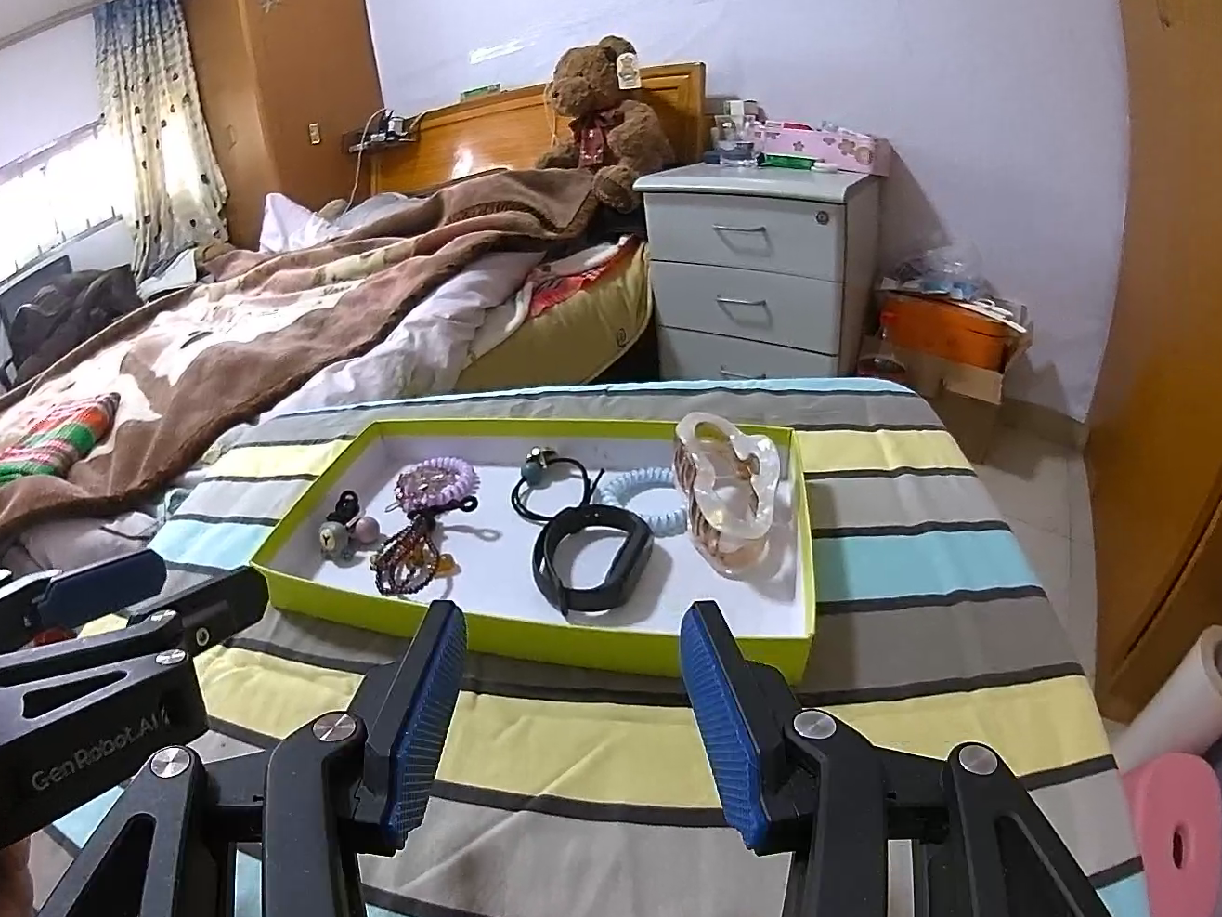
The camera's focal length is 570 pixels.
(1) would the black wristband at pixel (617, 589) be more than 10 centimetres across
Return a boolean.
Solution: false
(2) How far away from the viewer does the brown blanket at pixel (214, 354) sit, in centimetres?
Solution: 78.0 centimetres
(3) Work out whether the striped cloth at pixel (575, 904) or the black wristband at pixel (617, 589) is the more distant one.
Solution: the black wristband
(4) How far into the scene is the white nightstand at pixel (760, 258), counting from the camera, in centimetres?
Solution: 91.8 centimetres
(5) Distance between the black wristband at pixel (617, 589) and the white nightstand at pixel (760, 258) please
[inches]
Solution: 33.6 inches
